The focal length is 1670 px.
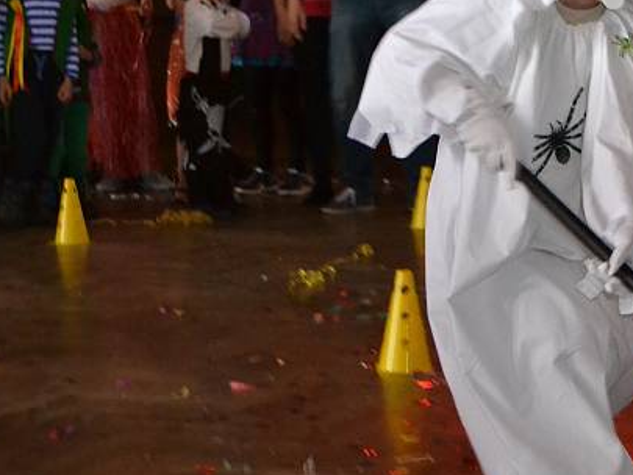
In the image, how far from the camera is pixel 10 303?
5.06 m

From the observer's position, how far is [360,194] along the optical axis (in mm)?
6890

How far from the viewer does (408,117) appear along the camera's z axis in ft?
9.39

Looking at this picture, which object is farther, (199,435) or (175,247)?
(175,247)

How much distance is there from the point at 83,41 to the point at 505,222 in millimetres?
4235

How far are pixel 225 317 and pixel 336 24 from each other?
2.12m

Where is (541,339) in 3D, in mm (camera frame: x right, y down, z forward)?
(379, 173, 2802)

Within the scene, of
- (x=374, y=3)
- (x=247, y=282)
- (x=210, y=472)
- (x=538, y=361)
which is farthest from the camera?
(x=374, y=3)

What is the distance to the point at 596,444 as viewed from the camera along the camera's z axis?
2764mm

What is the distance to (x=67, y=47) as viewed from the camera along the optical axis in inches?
262

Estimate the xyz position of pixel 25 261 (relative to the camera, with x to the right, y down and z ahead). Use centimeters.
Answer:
(-99, 8, 581)

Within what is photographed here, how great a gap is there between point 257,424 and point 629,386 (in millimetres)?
1002

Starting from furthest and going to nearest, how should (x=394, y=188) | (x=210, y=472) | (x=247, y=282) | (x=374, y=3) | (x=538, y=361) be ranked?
(x=394, y=188) > (x=374, y=3) > (x=247, y=282) > (x=210, y=472) > (x=538, y=361)

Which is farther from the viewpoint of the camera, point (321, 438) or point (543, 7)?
point (321, 438)

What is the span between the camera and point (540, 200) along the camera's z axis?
2753mm

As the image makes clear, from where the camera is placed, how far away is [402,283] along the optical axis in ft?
13.7

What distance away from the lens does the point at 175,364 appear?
13.9 feet

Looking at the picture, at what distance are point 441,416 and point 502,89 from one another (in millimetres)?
1089

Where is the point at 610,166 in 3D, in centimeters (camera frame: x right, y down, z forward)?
(50, -12, 283)

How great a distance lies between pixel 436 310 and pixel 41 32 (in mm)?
3986

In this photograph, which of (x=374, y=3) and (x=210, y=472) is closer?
(x=210, y=472)

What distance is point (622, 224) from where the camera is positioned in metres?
2.78

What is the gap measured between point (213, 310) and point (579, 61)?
7.34ft
